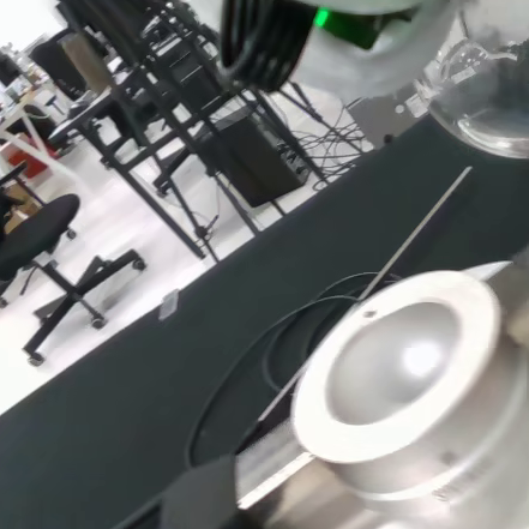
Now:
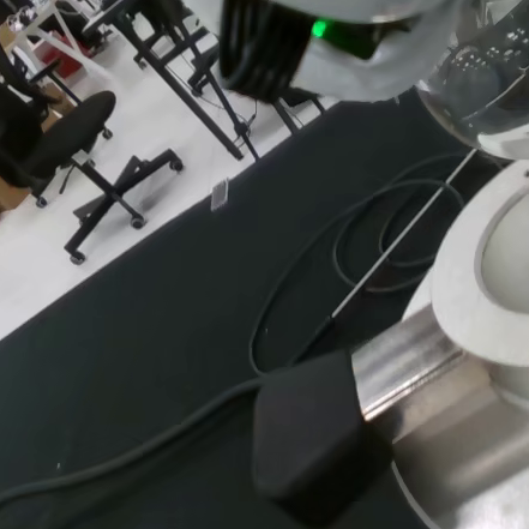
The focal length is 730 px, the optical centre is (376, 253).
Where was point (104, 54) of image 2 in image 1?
[71, 155]
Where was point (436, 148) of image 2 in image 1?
[358, 264]
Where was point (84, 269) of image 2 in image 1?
[42, 370]
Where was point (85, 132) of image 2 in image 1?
[48, 234]
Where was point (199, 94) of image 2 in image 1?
[163, 195]
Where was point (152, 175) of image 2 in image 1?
[115, 275]
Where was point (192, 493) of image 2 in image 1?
out of view
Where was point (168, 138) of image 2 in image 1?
[132, 237]
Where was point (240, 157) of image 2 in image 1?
[202, 257]
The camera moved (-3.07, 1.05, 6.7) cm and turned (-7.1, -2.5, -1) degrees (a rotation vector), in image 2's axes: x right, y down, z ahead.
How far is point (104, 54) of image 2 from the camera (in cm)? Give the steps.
In image 1: (71, 155)
Lens distortion: small
Without the rotation = (71, 155) rotated by (7.1, 2.5, 1) degrees = (103, 58)
Disparity in y = 58 - 54 = 4 px, too small to triangulate
Depth ~ 566.2 cm
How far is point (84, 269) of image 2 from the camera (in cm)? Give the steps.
In image 1: (42, 370)
Lens distortion: small
Without the rotation = (42, 370) rotated by (7.1, 2.5, 1) degrees = (82, 272)
Disparity in y = 272 - 269 = 3 px, too small to triangulate
Depth ~ 315.3 cm
